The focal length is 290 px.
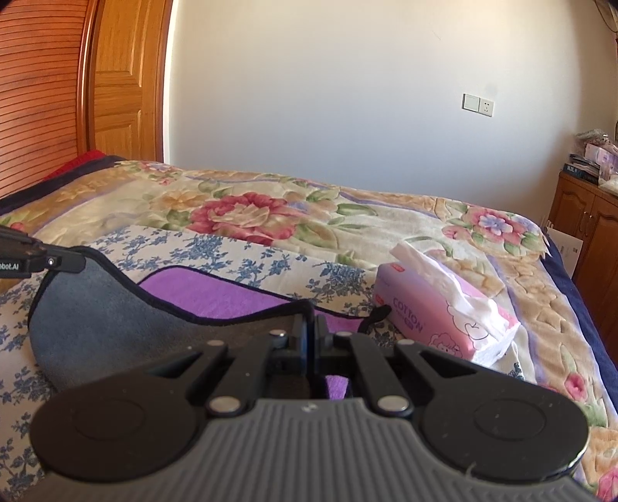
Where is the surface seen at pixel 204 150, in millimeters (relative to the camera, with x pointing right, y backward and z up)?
(-710, -1720, 685)

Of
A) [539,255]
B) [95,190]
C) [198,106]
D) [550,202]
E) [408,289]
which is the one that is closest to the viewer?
[408,289]

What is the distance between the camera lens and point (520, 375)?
22.3 centimetres

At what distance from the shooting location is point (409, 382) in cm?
7.1

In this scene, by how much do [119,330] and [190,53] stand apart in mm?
1971

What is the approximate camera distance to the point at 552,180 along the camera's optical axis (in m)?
1.140

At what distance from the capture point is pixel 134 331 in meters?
0.177

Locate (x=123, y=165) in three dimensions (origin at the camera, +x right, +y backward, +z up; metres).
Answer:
(-0.669, -0.827, 0.315)

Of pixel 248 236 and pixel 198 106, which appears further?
pixel 198 106

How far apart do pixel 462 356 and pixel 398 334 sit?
0.092m

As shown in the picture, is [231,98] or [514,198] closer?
[514,198]

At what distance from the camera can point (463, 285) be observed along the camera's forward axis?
0.858ft

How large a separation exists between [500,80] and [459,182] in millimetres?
634

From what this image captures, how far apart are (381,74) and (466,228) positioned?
1.045 metres

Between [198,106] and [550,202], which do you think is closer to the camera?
[550,202]

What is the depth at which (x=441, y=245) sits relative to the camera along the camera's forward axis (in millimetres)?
556

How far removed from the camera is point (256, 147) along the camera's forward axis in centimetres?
161.1

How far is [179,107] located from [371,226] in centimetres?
171.6

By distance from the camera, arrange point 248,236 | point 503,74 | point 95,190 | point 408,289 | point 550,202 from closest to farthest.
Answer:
1. point 408,289
2. point 248,236
3. point 95,190
4. point 503,74
5. point 550,202

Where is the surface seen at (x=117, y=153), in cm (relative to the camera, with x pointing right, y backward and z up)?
(-117.5, -136.3, 60.9)

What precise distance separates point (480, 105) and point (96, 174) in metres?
1.692

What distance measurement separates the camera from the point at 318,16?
1155 millimetres

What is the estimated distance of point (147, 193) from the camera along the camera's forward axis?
703 millimetres
